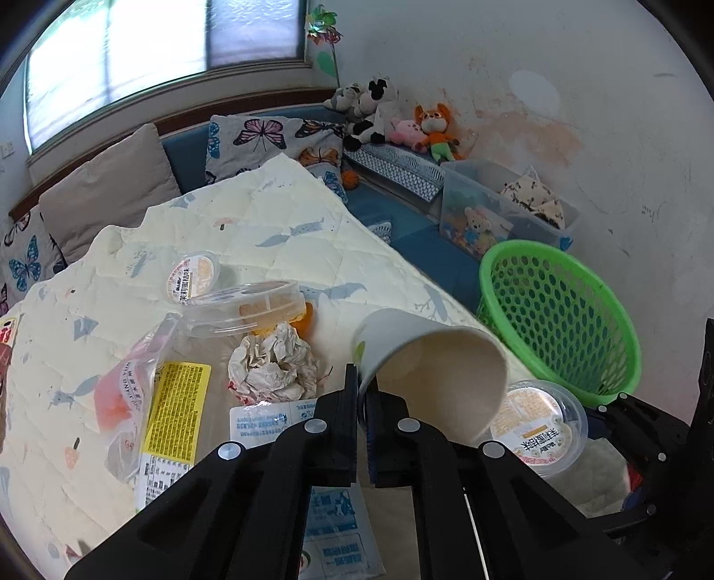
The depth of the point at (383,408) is 91 mm.
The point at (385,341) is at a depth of 114 mm.
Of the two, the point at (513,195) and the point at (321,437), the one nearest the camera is the point at (321,437).
